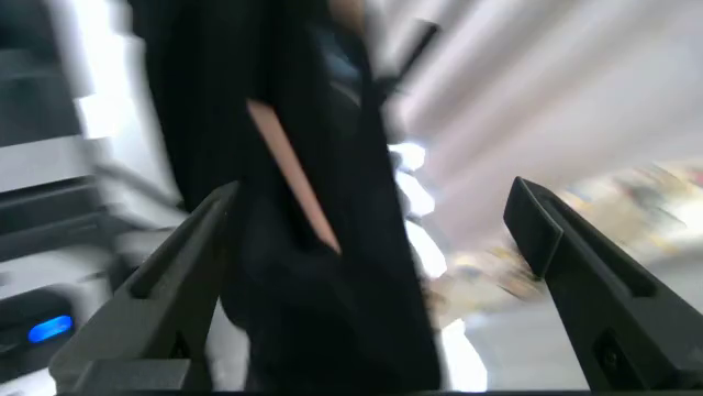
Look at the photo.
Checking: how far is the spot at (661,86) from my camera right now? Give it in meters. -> 0.66 m
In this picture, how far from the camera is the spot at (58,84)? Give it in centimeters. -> 39 cm
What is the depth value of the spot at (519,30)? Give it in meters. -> 0.90 m
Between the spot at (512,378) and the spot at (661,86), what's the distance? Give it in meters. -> 0.90 m
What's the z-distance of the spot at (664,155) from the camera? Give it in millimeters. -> 685 mm
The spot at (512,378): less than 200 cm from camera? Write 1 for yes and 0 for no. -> 1
